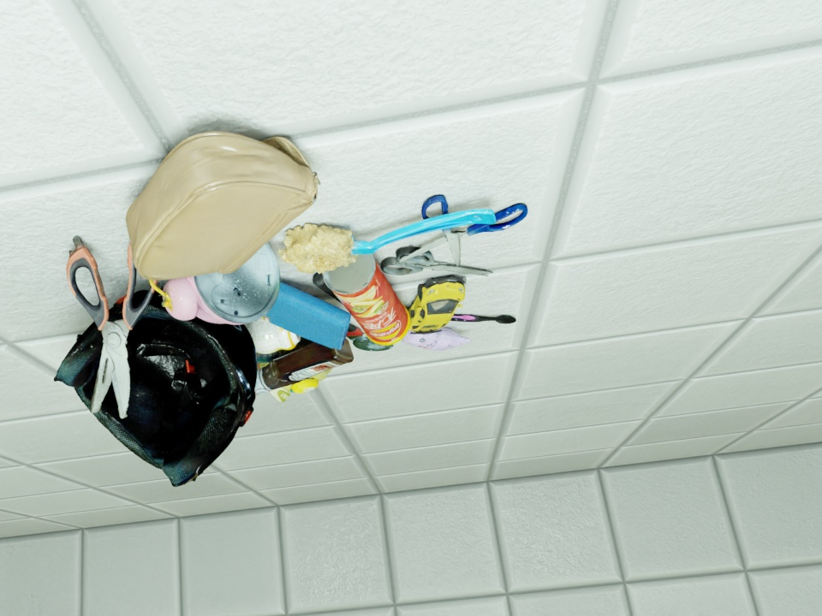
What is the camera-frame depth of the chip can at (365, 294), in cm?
106.2
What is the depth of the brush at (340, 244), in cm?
91.7
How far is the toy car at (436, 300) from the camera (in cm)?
115.7
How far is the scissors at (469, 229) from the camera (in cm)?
95.2
